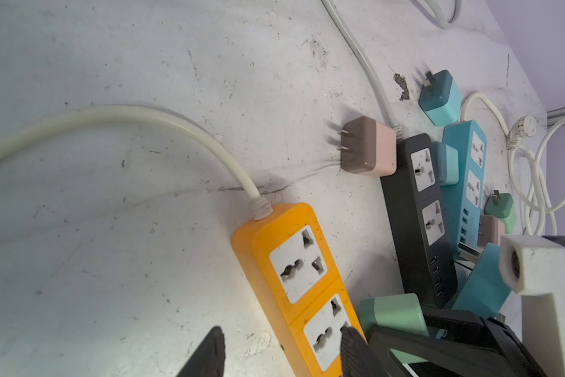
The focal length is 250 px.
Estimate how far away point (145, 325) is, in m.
0.133
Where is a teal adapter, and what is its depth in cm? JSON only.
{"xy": [439, 96], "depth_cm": 27.4}
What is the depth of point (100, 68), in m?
0.128
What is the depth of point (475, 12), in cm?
40.4
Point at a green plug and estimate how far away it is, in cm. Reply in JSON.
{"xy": [500, 204], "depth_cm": 36.9}
